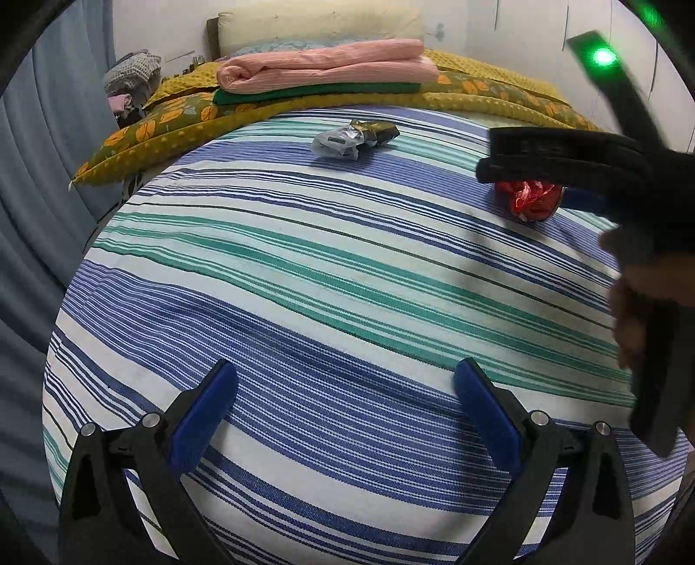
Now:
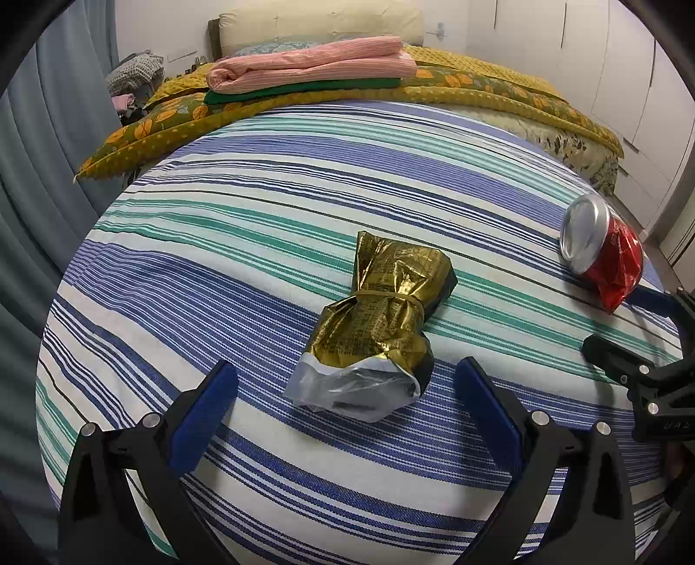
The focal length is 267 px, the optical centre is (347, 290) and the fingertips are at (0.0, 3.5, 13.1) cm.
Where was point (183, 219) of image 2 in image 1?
[204, 242]
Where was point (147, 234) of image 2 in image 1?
[160, 260]
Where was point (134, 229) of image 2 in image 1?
[143, 251]
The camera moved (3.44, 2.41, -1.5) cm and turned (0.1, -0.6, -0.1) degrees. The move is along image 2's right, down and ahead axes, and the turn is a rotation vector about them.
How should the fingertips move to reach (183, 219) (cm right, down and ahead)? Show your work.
Same point in image 1: (204, 242)
Lens distortion: too large to triangulate
Depth by eye ≈ 18.1 cm
Right of the camera ≈ -13.2 cm
Down from the camera ≈ -5.8 cm
From the fingertips = (right, down, depth) − fingertips = (-13.2, -5.8, 18.1) − (0.0, 3.5, 13.1) = (-13.2, -9.3, 5.0) cm
Between the fingers? no
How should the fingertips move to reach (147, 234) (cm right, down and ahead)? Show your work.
Same point in image 1: (160, 260)
Lens distortion: too large to triangulate
Depth by eye ≈ 17.3 cm
Right of the camera ≈ -16.7 cm
Down from the camera ≈ -4.7 cm
From the fingertips = (right, down, depth) − fingertips = (-16.7, -4.7, 17.3) − (0.0, 3.5, 13.1) = (-16.7, -8.2, 4.2) cm
Between the fingers? no
